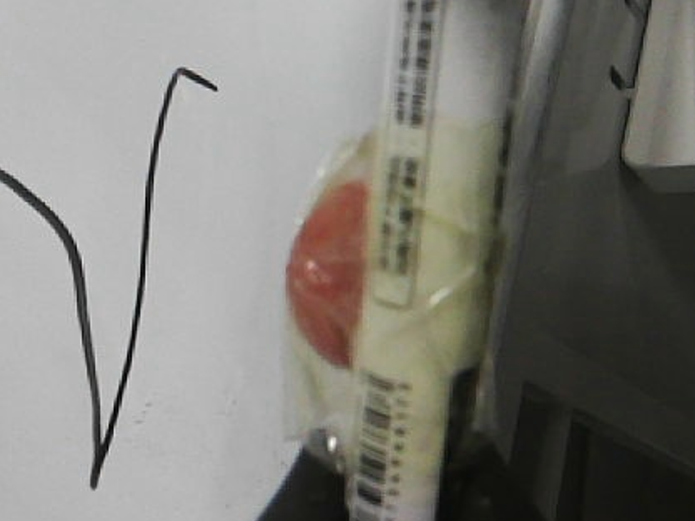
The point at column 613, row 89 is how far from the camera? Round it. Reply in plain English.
From the viewpoint of this photo, the point at column 613, row 89 is 0.35 meters away.

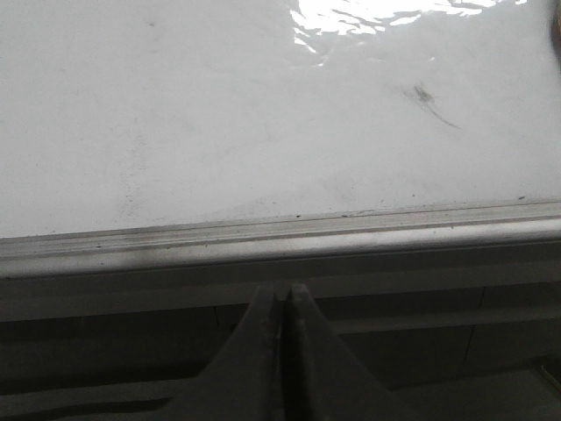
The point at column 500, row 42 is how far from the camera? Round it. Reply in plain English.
From the viewpoint of this photo, the point at column 500, row 42 is 0.21 meters away.

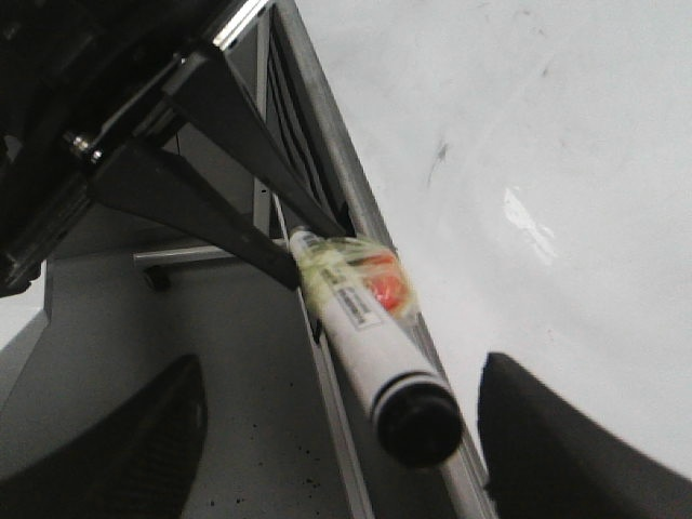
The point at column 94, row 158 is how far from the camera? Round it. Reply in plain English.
From the viewpoint of this photo, the point at column 94, row 158 is 0.16 meters away.

